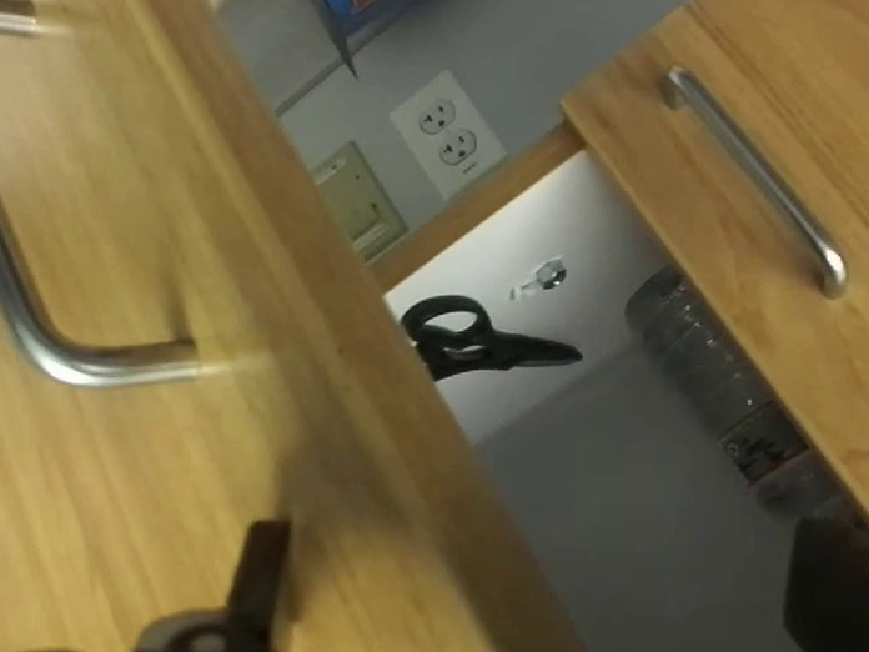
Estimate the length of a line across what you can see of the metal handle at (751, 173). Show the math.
Physical size ≈ 10.5 cm
Edges: (669, 73), (844, 286)
Apparent size = √((844 − 669)² + (286 − 73)²) = 276 px
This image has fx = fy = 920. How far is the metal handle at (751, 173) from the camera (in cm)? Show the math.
Depth = focal length × physical size / apparent size = 920 × 10.5 / 276 = 35.0 cm
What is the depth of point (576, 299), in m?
0.553
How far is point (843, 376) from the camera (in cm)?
33.5
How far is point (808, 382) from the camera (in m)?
0.339
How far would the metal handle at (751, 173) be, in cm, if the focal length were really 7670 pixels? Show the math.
Depth = focal length × physical size / apparent size = 7670 × 10.5 / 276 = 291.8 cm
